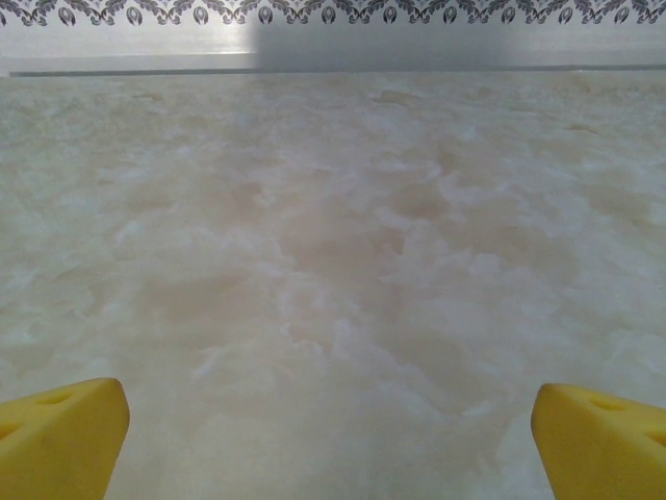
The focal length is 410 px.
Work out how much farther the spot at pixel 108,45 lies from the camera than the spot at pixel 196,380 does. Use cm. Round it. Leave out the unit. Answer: 21
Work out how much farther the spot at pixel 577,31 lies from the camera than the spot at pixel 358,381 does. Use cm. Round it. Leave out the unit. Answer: 24
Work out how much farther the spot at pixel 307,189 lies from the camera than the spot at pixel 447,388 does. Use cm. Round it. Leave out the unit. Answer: 9
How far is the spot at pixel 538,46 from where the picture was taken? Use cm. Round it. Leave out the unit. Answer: 42
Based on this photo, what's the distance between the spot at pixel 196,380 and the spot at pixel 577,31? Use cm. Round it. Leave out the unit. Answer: 48
